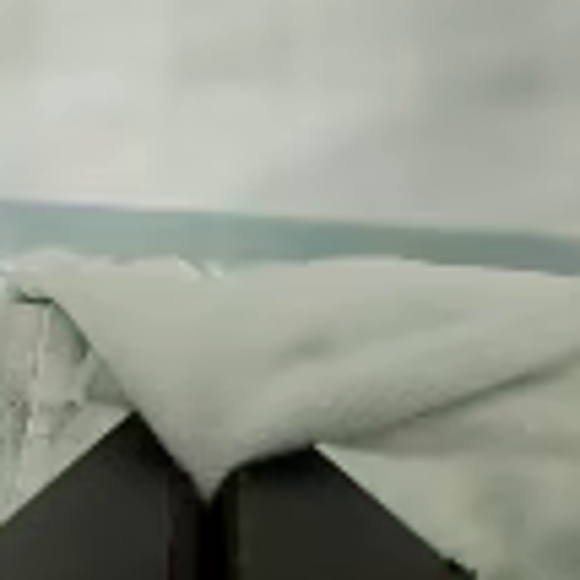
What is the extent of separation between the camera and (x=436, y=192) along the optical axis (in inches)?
15.62

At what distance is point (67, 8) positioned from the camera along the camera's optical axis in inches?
15.49

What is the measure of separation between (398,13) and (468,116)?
0.125 feet

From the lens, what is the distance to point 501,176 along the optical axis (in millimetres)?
397

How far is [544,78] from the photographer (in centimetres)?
39.8

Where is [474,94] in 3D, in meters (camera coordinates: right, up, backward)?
(0.056, 0.059, -0.397)

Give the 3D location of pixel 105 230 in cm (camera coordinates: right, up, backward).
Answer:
(-5.6, 1.8, -39.3)

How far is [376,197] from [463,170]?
0.028 metres

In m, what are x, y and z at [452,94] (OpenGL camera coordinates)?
(0.049, 0.059, -0.397)

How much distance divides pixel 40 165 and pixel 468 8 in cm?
13.9

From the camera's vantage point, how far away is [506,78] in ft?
1.305

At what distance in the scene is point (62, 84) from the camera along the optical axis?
393 millimetres

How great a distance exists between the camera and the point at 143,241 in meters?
0.393

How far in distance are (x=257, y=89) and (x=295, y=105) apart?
13 mm

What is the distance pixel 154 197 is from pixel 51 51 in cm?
5.5

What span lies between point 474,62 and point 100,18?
11.5 cm

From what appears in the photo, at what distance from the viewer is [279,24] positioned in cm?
39.6

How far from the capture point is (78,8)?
1.291 ft
